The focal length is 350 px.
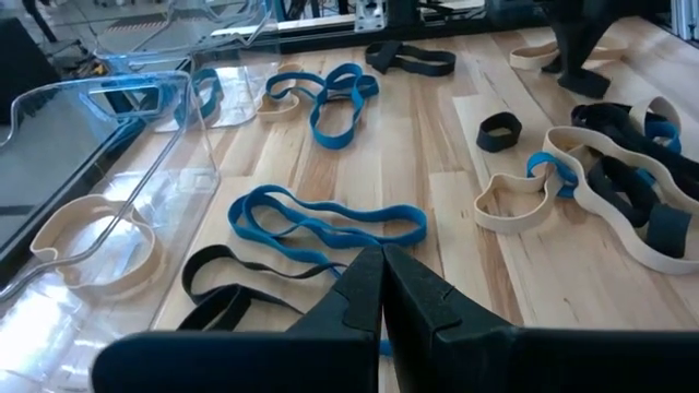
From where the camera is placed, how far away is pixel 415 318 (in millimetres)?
69

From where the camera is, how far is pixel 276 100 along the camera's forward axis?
471 millimetres

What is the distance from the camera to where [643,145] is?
0.28 metres

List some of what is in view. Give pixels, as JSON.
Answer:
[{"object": "blue band", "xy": [327, 223]}]

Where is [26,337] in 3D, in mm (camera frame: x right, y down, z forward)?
(-236, 101, 255)

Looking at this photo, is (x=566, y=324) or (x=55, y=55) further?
(x=55, y=55)

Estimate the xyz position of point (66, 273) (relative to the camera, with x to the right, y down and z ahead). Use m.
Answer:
(-0.232, 0.060, 0.284)

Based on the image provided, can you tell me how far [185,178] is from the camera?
1.232 feet

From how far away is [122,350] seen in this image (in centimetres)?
3.5

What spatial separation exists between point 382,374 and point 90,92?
36.8 centimetres

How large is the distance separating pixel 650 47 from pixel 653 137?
0.809ft

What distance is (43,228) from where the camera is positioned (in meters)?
0.32

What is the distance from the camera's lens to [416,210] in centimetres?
28.5

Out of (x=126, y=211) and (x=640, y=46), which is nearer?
(x=126, y=211)

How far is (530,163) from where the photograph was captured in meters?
0.29

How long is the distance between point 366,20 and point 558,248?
0.52m

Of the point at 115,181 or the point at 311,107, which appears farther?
the point at 311,107

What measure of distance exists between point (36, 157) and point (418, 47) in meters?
0.51
